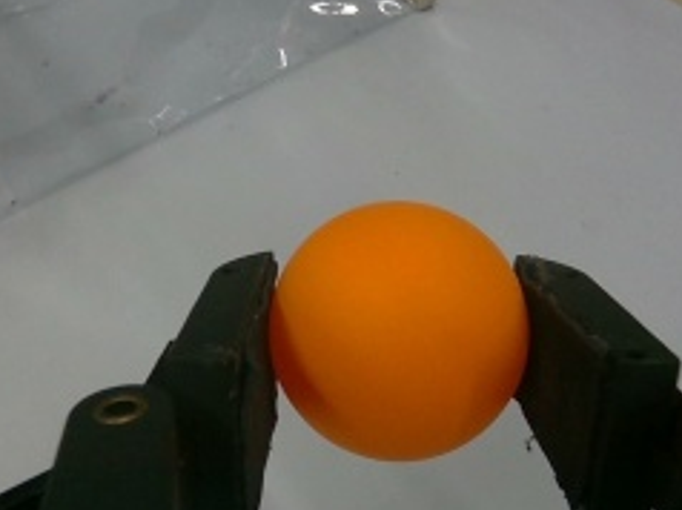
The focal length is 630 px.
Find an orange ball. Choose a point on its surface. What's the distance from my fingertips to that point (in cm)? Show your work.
Where the fingertips would meet: at (392, 304), depth ≈ 11.2 cm
Orange ball: at (399, 319), depth ≈ 7.7 cm
Ahead = object depth − fingertip depth = 7.7 − 11.2 = -3.5 cm
Right of the fingertips ≈ -0.2 cm
Down from the fingertips ≈ 0.0 cm
Distance = √(ahead² + right² + down²) = √((-3.5)² + (-0.2)² + 0.0²) = 3.5 cm
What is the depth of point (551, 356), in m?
0.08
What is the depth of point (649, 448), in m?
0.07
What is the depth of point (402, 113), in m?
0.27
